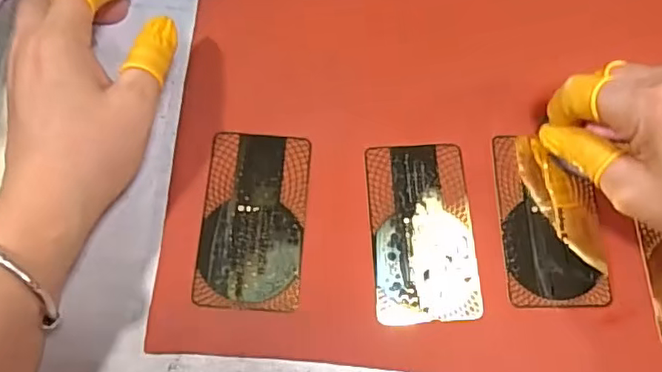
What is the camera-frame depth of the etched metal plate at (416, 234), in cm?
27.9
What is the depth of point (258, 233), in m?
0.28
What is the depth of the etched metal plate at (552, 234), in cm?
28.4
